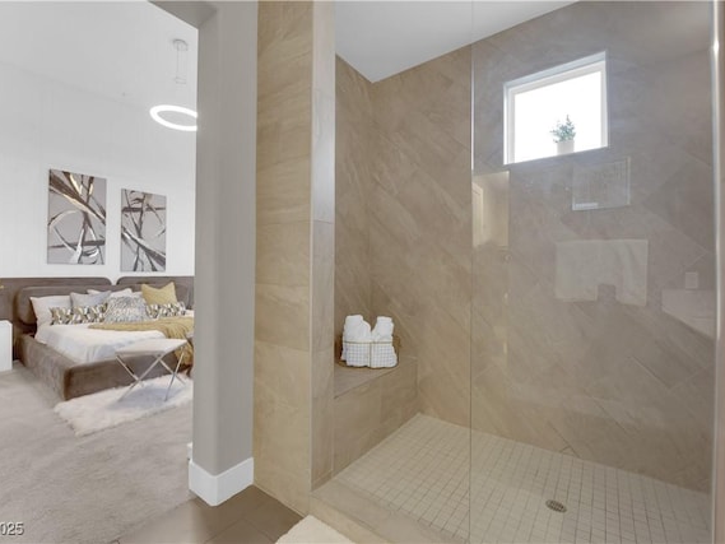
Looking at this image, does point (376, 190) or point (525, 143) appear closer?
point (525, 143)

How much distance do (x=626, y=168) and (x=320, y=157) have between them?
1.60m

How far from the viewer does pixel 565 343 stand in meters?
2.00

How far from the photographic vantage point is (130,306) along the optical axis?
13.1 feet

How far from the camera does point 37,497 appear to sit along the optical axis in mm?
1611

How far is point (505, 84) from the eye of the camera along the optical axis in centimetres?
222

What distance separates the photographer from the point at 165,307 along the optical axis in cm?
433

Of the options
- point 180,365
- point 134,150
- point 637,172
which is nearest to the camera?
point 637,172

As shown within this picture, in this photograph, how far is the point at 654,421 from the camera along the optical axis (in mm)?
1687

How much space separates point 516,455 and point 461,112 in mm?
2356

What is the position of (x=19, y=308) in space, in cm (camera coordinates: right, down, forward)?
(-373, 40, 362)

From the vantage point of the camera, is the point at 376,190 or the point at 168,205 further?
the point at 168,205

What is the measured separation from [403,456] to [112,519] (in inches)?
57.8

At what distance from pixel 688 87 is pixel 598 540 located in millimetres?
1956

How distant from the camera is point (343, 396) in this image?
1.85m

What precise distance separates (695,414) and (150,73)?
5072 millimetres

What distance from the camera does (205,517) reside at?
4.99 ft

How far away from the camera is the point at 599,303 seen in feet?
6.15

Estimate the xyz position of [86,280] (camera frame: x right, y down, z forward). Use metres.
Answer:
(-3.46, 0.11, 4.18)

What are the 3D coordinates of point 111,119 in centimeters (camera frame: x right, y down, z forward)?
(-322, -196, 428)

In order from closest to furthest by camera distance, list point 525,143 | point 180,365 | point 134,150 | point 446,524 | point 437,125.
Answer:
1. point 446,524
2. point 525,143
3. point 437,125
4. point 180,365
5. point 134,150

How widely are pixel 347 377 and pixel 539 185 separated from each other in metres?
1.70

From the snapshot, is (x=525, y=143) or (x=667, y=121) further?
(x=525, y=143)
